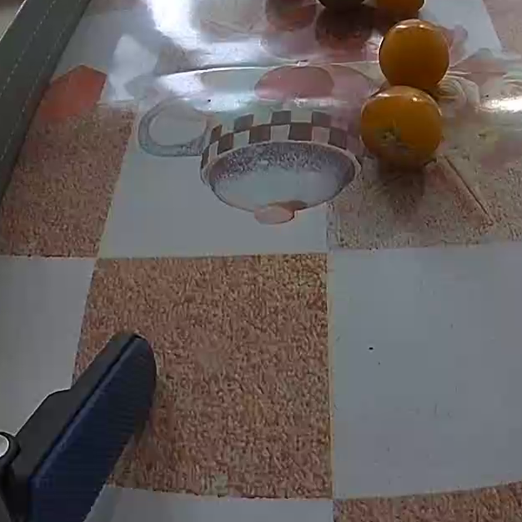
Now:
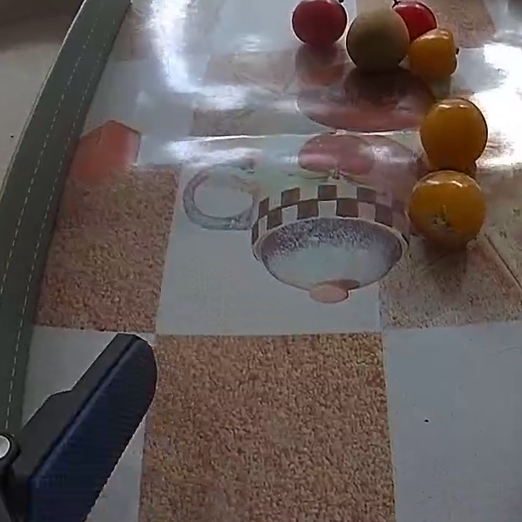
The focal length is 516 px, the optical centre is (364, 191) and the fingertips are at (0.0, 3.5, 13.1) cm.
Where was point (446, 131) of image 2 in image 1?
[404, 51]
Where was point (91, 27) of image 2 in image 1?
out of view
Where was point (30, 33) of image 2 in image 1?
out of view
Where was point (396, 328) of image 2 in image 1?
[343, 250]
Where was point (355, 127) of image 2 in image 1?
[316, 59]
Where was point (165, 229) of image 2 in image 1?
[118, 160]
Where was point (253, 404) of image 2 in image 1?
[185, 327]
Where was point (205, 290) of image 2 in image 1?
[149, 214]
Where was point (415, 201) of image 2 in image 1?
[365, 117]
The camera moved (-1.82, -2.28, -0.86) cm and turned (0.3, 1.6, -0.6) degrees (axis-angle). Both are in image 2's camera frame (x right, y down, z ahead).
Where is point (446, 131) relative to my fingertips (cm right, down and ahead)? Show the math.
Same point in image 1: (404, 51)
Lens distortion: small
With the camera's turn undone = (404, 51) rotated by (-0.3, -1.6, 0.6) degrees = (391, 54)
Parallax in y = 54 - 131 = -77 px
Pixels from centre = 54 - 191 = -137 px
Depth = (focal length * move down - pixels from centre * move ahead) / parallax = (516 * (-2.28) - (-137) * (-0.86)) / (-77) = (-1176.48 - 117.82) / (-77) = -1294.3 / (-77) = 16.8 cm
Right of the camera = (x - centre x) * depth / focal length = (446 - 364) * 16.8 / 516 = 2.7 cm
Down from the camera = (y - centre y) * depth / focal length = (131 - 191) * 16.8 / 516 = -2.0 cm
From the fingertips = (right, down, depth) - fingertips = (2.7, -2.0, 16.8) - (0.0, 3.5, 13.1) = (2.7, -5.5, 3.7) cm
Between the fingers? no
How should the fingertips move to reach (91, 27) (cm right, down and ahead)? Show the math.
Same point in image 1: out of view, so can't triangulate
Depth ≈ 18.7 cm
Right of the camera ≈ -11.5 cm
Down from the camera ≈ -6.9 cm
From the fingertips = (right, down, depth) - fingertips = (-11.5, -6.9, 18.7) - (0.0, 3.5, 13.1) = (-11.5, -10.4, 5.6) cm
Between the fingers? no
